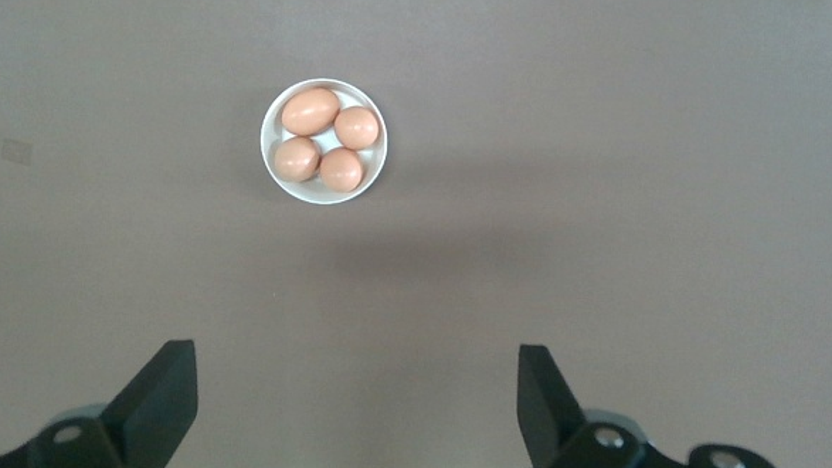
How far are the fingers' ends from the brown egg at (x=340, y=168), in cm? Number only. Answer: 35.9
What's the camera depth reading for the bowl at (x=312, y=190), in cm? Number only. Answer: 53.0
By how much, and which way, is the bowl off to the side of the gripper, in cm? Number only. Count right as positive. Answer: -6.9
